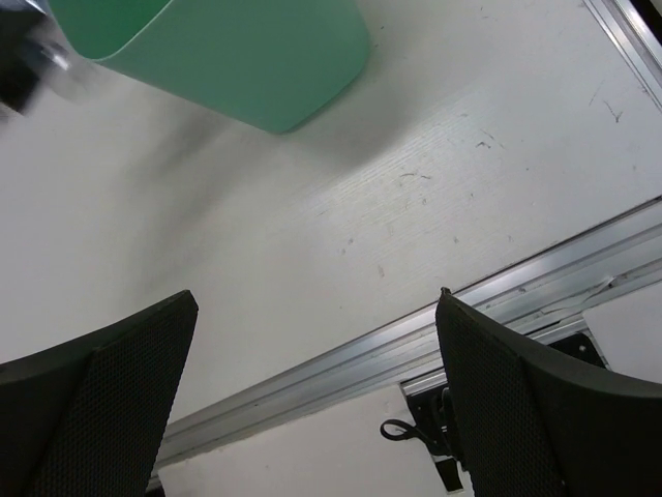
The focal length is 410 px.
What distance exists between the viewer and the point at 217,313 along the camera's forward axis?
57.1 cm

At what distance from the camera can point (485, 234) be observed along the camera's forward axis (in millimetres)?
433

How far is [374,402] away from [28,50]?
496 mm

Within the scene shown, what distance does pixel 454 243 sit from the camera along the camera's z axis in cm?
44.5

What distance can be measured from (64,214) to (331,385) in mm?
552

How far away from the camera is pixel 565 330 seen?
0.408 metres

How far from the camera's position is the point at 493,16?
16.87 inches

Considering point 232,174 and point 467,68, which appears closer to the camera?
point 467,68

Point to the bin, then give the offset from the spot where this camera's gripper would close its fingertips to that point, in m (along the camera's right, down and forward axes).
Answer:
(228, 52), offset (-0.079, -0.183, 0.182)

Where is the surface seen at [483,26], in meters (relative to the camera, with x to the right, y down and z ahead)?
(0.164, -0.246, 0.433)

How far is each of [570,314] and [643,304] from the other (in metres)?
0.063

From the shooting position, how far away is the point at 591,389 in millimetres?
62

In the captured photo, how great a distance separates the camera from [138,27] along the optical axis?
0.391 m

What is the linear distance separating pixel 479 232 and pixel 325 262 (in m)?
0.184

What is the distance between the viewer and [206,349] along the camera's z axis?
0.578 meters

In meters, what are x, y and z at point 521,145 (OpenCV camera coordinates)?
(0.198, -0.114, 0.418)

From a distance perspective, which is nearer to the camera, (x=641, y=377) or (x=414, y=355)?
(x=641, y=377)

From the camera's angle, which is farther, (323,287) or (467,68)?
(323,287)
